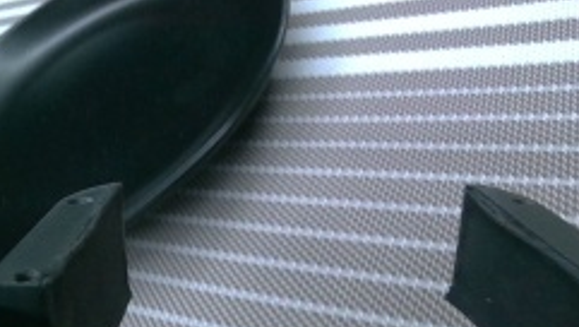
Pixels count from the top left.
lens-to-plate seen at [104, 80] distance (millimetres): 272
lens-to-spot at [323, 121] distance (millimetres): 207
lens-to-spot at [409, 140] distance (millimetres): 187
lens-to-spot at [313, 256] distance (millimetres): 170
